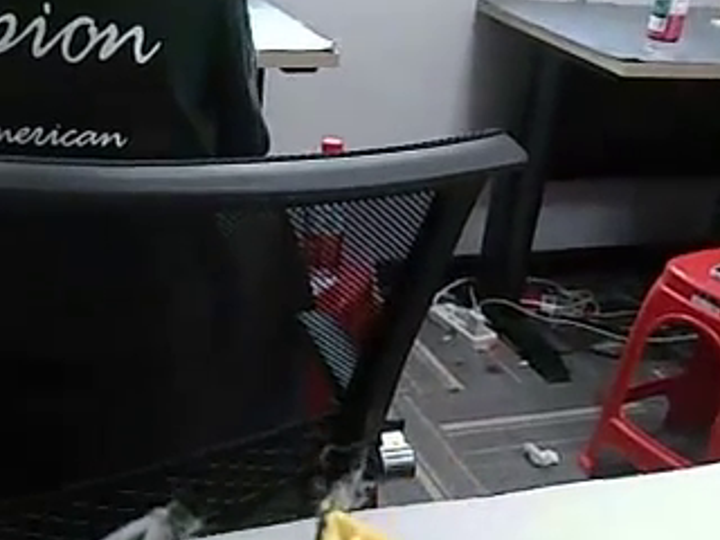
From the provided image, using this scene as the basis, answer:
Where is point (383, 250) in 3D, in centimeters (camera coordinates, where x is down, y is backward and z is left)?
(-1.1, -60.3, -1.4)

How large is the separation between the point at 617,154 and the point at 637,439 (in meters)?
0.880

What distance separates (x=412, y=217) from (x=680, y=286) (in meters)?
0.965

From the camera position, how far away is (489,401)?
5.937 feet

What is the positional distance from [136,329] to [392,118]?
65.58 inches

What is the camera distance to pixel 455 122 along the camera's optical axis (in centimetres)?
223.8

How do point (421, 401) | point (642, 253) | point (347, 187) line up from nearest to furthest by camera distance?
1. point (347, 187)
2. point (421, 401)
3. point (642, 253)

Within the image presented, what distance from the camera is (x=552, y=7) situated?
2.039 m

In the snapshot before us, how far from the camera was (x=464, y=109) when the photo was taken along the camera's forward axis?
2230mm

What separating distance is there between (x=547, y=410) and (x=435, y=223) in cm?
127.3

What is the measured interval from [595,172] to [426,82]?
0.425 meters

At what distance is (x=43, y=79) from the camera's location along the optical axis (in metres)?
0.695

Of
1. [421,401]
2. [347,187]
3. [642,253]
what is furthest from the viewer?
[642,253]

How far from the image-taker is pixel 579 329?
2.069 meters

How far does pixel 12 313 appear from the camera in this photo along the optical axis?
1.768 feet

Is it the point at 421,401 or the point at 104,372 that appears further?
the point at 421,401

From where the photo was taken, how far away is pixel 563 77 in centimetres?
210.6

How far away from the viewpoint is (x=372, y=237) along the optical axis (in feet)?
1.954

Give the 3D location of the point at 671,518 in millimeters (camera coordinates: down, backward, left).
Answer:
(135, -561, -168)

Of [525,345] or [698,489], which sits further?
[525,345]

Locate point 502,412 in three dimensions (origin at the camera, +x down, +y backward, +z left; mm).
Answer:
(249, -1784, -248)

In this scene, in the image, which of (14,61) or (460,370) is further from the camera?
(460,370)

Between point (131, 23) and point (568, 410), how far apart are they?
50.65 inches
